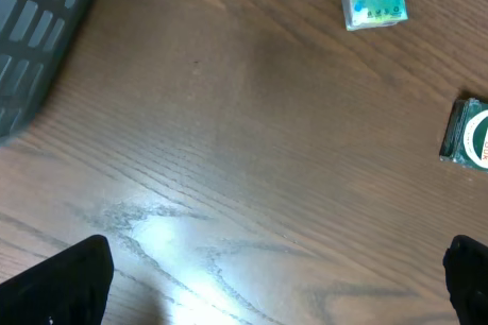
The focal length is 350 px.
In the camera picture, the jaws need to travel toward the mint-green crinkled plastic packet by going up.
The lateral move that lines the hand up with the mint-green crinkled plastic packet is 8.5 cm to the right.
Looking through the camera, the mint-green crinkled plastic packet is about 30.0 cm away.
